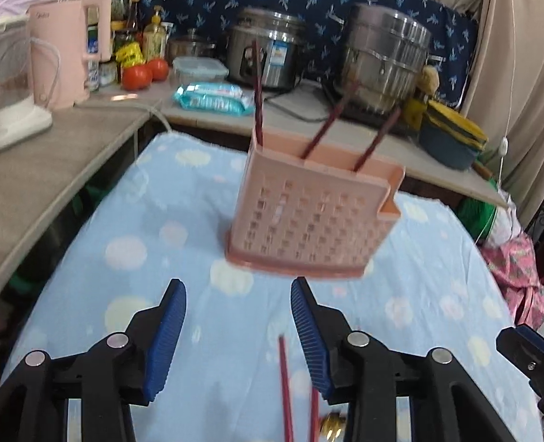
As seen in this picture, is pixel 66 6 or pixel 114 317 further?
pixel 66 6

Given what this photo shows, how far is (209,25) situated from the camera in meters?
0.958

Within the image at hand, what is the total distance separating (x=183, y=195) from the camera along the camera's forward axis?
40.0cm

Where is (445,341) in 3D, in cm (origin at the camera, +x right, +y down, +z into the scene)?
(23.6, 16.0, 31.5)

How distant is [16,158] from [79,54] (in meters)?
0.274

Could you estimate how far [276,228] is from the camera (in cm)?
30.3

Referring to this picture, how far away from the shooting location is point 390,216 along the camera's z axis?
0.310 metres

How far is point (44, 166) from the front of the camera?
31.2 cm

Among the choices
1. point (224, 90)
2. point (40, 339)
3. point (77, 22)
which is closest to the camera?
point (40, 339)

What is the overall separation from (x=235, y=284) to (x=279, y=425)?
159 millimetres

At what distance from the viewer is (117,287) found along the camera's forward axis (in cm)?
26.4

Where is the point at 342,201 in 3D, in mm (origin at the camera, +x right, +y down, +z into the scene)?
(70, -19, 285)

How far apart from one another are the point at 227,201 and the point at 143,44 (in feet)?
2.554

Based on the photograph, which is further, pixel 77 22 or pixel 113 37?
pixel 113 37

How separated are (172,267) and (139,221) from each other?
83mm

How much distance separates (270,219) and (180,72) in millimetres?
605

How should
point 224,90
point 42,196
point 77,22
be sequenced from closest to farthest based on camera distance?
point 42,196
point 77,22
point 224,90

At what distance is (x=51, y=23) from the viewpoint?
1.087 ft

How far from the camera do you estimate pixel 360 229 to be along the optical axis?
0.314 metres

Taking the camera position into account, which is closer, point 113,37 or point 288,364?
point 288,364

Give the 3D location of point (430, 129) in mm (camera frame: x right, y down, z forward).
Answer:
(497, -272, 775)

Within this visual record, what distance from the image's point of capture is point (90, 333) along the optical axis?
0.219m

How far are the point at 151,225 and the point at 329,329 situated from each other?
0.303 m
